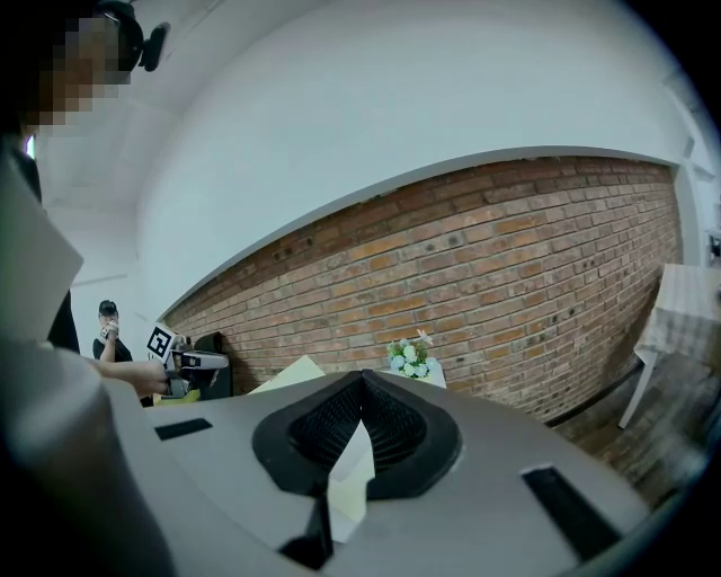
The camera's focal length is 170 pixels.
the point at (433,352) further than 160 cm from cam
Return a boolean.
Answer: False
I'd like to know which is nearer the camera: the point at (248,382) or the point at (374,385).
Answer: point at (374,385)
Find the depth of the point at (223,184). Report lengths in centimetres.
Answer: 59.2
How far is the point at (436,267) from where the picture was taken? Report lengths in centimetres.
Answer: 58.9
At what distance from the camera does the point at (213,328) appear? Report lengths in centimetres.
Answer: 103.0
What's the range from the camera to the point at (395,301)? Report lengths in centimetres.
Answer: 65.0
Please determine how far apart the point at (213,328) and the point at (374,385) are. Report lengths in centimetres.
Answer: 148.6
